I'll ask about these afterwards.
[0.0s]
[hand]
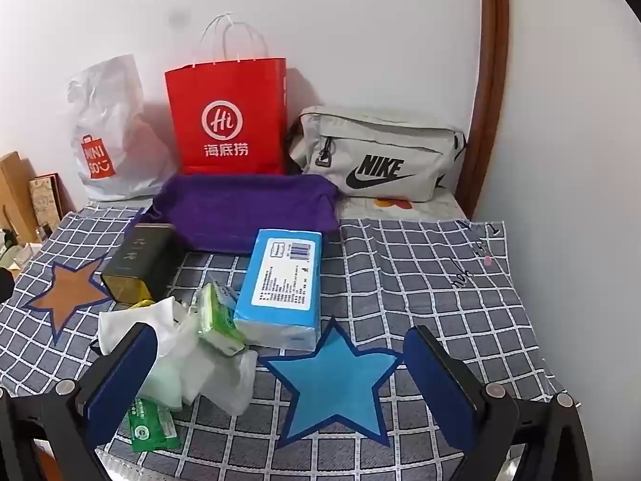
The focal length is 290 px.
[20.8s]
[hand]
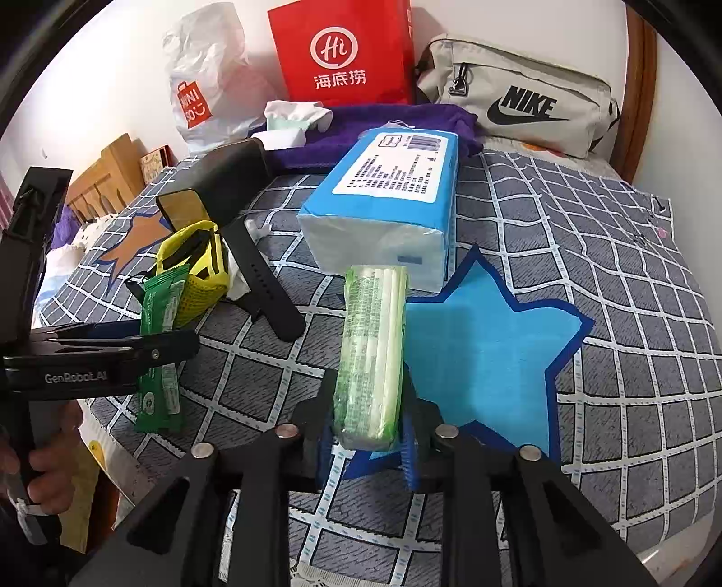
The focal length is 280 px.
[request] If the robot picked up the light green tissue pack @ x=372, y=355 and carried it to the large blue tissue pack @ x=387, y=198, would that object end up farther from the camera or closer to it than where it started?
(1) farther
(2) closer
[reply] 1
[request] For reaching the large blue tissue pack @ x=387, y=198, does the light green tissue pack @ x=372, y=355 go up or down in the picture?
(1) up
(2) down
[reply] 1
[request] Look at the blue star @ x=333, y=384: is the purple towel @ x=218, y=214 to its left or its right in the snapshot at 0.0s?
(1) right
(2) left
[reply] 2
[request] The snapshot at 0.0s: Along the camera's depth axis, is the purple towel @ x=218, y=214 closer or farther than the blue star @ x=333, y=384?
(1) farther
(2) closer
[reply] 1
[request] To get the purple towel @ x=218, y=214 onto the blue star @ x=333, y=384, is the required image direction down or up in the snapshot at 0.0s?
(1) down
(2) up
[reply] 1
